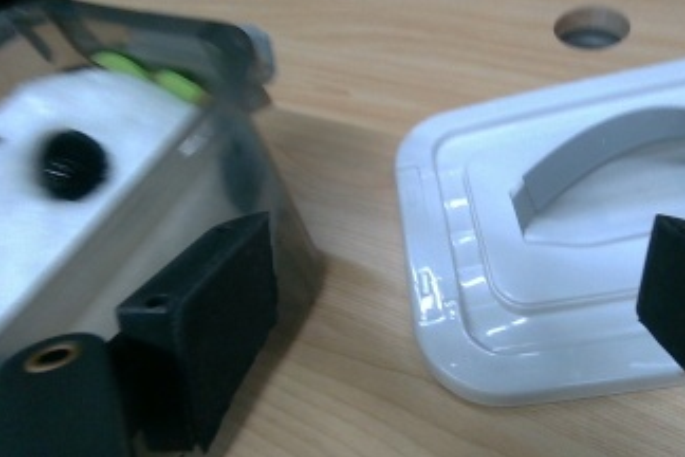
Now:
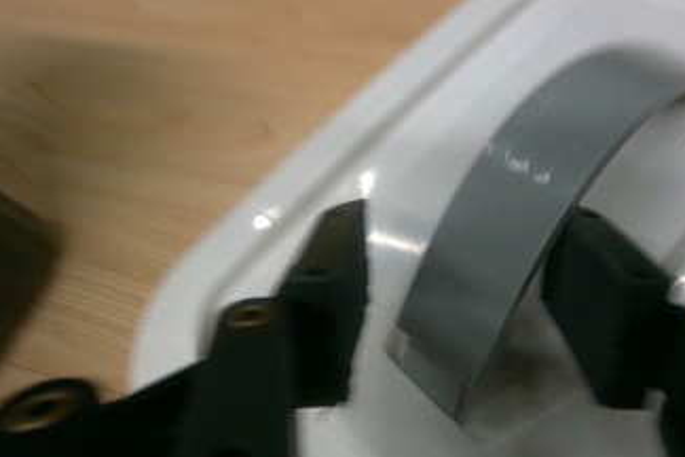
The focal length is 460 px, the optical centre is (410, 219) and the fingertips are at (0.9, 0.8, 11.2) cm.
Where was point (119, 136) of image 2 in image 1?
[350, 191]
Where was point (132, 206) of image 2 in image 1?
[367, 242]
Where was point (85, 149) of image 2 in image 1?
[325, 196]
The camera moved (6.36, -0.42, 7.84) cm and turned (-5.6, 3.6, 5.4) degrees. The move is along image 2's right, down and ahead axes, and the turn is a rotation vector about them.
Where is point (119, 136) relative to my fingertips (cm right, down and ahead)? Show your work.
Same point in image 1: (350, 191)
Lens distortion: small
Corrected for the turn = (350, 191) rotated by (5.6, -3.6, -5.4) degrees = (315, 152)
Disparity in x = 315 - 119 = 196 px
Pixels from centre = 315 - 410 = -95 px
Depth = (focal length * move right - pixels from centre * move ahead) / disparity = (460 * 6.36 - (-95) * 7.84) / 196 = (2925.6 - (-744.8)) / 196 = 3670.4 / 196 = 18.7 cm
Right of the camera = (x - centre x) * depth / focal length = (119 - 410) * 18.7 / 460 = -11.8 cm
Down from the camera = (y - centre y) * depth / focal length = (136 - 219) * 18.7 / 460 = -3.4 cm
From the fingertips = (right, down, depth) - fingertips = (-11.8, -3.4, 18.7) - (0.9, 0.8, 11.2) = (-12.7, -4.2, 7.5) cm
Is that point where the fingertips would close? no
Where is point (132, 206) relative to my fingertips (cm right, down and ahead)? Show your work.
Same point in image 1: (367, 242)
Lens distortion: small
Corrected for the turn = (367, 242) rotated by (5.6, -3.6, -5.4) degrees = (338, 202)
Disparity in x = 338 - 132 = 206 px
Pixels from centre = 338 - 410 = -72 px
Depth = (focal length * move right - pixels from centre * move ahead) / disparity = (460 * 6.36 - (-72) * 7.84) / 206 = (2925.6 - (-564.48)) / 206 = 3490.08 / 206 = 16.9 cm
Right of the camera = (x - centre x) * depth / focal length = (132 - 410) * 16.9 / 460 = -10.2 cm
Down from the camera = (y - centre y) * depth / focal length = (206 - 219) * 16.9 / 460 = -0.5 cm
From the fingertips = (right, down, depth) - fingertips = (-10.2, -0.5, 16.9) - (0.9, 0.8, 11.2) = (-11.1, -1.3, 5.7) cm
Is that point where the fingertips would close? no
